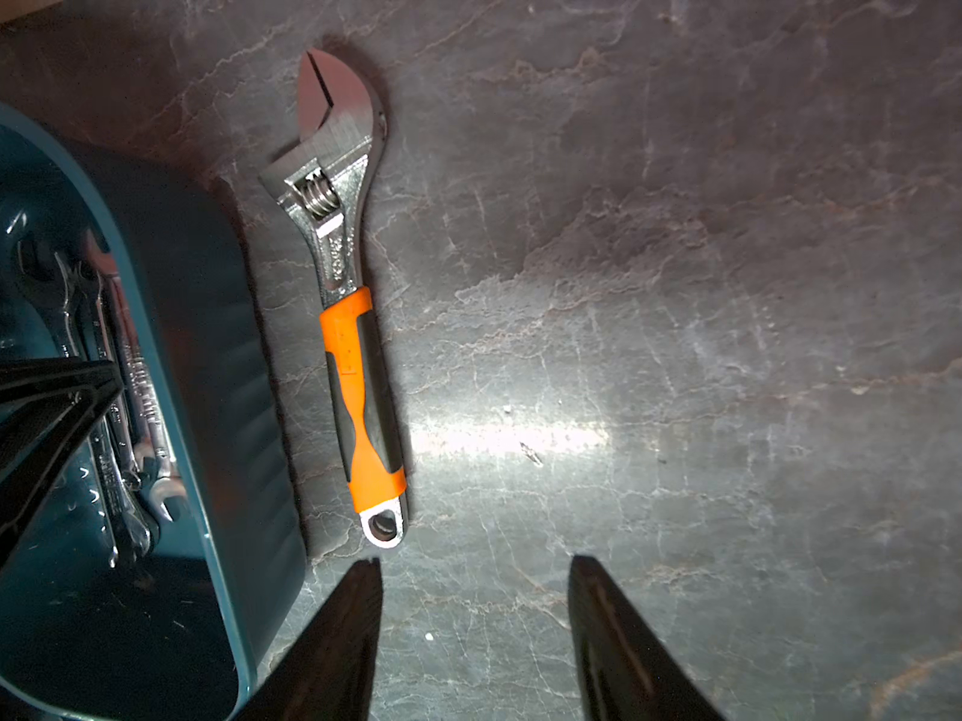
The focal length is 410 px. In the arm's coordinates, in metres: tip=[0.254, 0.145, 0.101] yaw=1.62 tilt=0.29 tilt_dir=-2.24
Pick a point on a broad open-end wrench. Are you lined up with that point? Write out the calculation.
Broad open-end wrench: at (318, 181)
Spot straight below the gripper: (517, 417)
Gap right in the image: about -0.081 m
Gap up in the image: about 0.092 m
Image right, in the arm's axes = (cos(yaw), sin(yaw)) = (cos(1.62), sin(1.62)) = (-0.049, 0.999)
Image up, in the arm's axes = (-sin(yaw), cos(yaw)) = (-0.999, -0.049)
Move = gap right * image right + gap up * image up = -0.081 * (-0.049, 0.999) + 0.092 * (-0.999, -0.049) = (-0.088, -0.085) m
Goal = tip + move = (0.254, 0.145) + (-0.088, -0.085) = (0.166, 0.060) m
Distance to move = sqrt((-0.088)^2 + (-0.085)^2) = 0.122 m
Lined up (within 0.02 m)? 0.122 >= 0.02, so no
